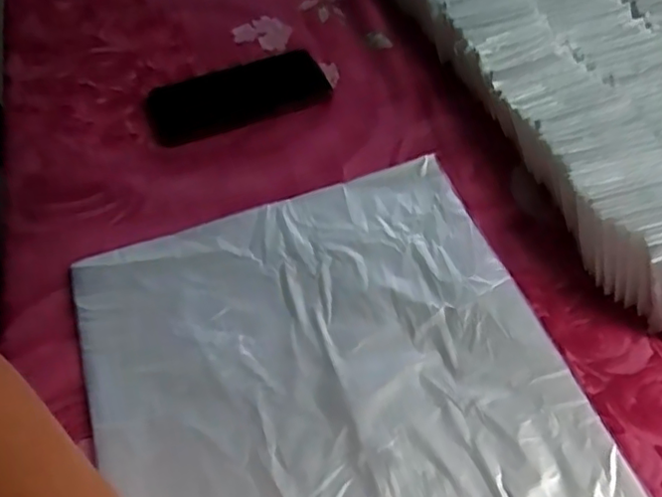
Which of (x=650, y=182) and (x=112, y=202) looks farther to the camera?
(x=112, y=202)

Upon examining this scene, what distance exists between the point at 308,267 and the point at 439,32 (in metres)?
0.281

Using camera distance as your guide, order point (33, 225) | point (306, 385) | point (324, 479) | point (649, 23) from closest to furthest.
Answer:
point (324, 479), point (306, 385), point (33, 225), point (649, 23)

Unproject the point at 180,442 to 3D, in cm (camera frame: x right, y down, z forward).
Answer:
(-9.5, 12.2, 38.2)

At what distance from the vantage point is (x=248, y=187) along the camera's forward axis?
0.509 m

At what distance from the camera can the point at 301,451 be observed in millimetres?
382

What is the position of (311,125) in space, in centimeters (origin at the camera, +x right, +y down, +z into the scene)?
(-1.8, -11.1, 55.2)

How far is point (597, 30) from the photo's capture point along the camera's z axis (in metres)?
0.561

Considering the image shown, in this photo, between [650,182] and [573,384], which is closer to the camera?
[573,384]

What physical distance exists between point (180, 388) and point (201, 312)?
2.25 inches

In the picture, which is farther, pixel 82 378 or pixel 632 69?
pixel 632 69

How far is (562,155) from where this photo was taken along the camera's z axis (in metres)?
0.472

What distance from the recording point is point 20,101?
1.847ft

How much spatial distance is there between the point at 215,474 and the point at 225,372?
0.067 m

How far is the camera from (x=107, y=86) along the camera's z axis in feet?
1.857

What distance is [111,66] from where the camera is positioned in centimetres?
58.0

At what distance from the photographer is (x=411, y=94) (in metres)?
0.566

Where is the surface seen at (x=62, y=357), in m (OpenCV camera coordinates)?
(-0.187, 0.076, 0.422)

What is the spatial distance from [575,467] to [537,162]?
237 mm

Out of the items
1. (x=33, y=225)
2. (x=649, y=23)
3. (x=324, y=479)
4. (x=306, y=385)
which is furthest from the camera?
(x=649, y=23)

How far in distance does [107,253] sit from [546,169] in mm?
348

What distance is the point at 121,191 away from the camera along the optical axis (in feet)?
1.643

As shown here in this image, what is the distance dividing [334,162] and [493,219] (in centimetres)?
14.1
